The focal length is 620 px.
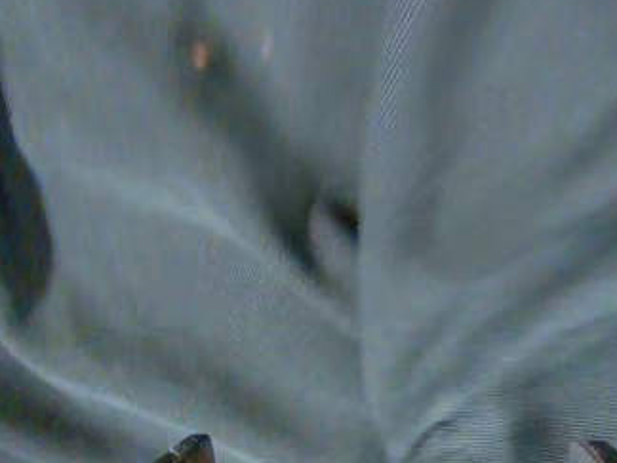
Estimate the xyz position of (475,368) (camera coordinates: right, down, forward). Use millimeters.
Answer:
(46, 38, 164)

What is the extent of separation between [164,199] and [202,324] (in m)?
0.04

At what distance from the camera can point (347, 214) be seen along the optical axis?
0.552ft

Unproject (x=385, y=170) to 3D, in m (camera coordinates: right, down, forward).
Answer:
(0.021, -0.016, 0.162)

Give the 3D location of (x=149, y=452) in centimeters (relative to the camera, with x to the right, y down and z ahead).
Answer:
(-4.9, 7.0, 20.5)

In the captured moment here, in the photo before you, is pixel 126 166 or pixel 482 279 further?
pixel 126 166

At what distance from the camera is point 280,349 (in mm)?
182

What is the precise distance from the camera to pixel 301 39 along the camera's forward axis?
0.537ft

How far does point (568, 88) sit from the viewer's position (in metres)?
0.14

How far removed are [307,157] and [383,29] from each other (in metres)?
0.04

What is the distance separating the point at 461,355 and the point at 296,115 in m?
0.08

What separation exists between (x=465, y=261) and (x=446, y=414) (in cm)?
4.4

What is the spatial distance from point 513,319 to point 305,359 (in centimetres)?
6.1

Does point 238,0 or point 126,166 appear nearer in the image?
point 238,0

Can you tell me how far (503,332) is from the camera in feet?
0.52

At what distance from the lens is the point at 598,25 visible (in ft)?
0.45

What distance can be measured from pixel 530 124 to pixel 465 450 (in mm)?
92

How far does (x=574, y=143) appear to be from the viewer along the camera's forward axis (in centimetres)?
14.5

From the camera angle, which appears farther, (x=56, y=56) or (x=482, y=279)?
(x=56, y=56)

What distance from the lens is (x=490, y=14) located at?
146mm

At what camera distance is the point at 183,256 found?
0.19 m
